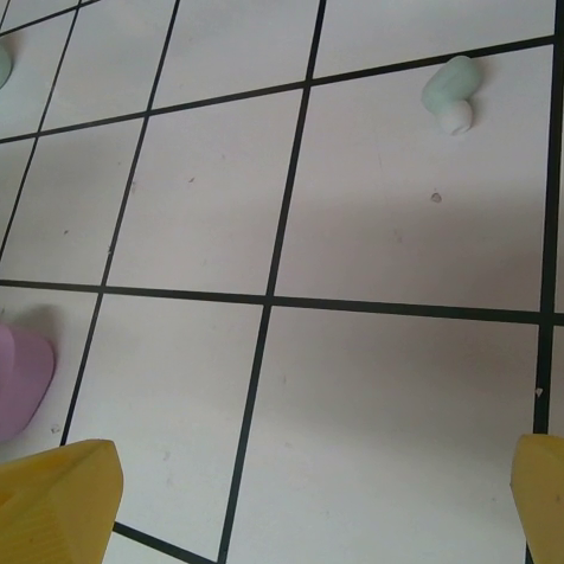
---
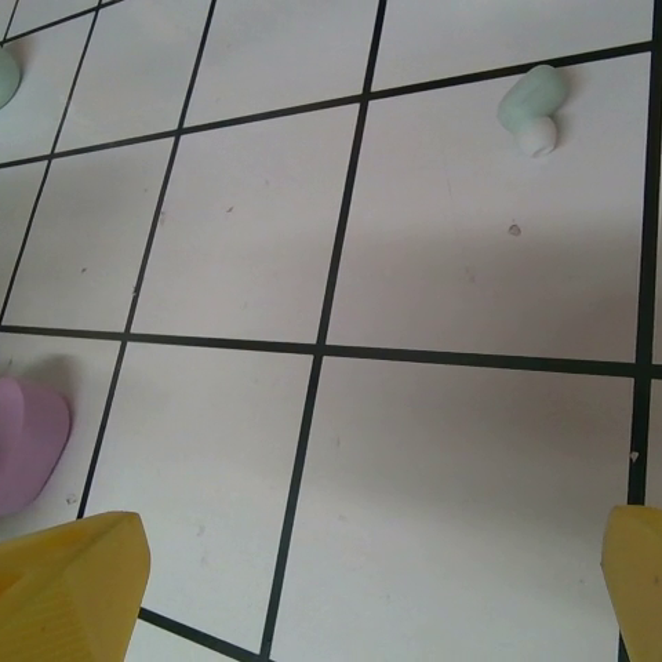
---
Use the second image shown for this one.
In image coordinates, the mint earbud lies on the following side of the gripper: right.
